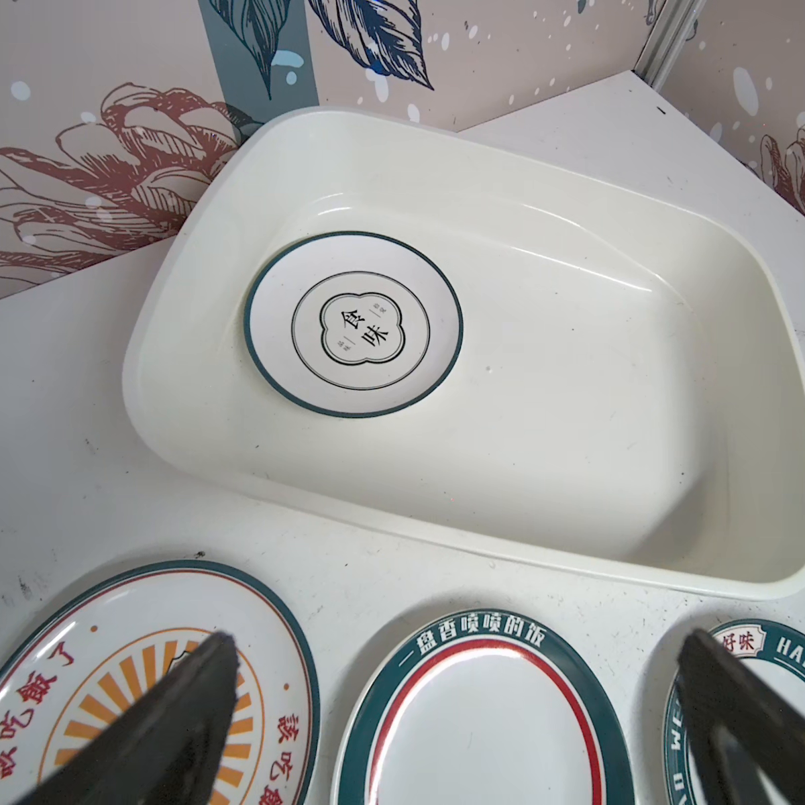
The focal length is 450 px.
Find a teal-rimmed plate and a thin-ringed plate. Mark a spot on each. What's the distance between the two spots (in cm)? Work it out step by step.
Teal-rimmed plate: pixel (779, 652), depth ≈ 33.6 cm
Thin-ringed plate: pixel (484, 719), depth ≈ 28.7 cm
Gap in the image plane ≈ 22.2 cm
Depth gap = 33.6 - 28.7 = 4.9 cm
Distance = sqrt(gap in the image plane^2 + depth gap^2) = sqrt(22.2^2 + 4.9^2) = 22.7 cm
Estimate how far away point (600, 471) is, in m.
0.382
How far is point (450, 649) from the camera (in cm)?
29.4
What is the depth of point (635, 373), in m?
0.434
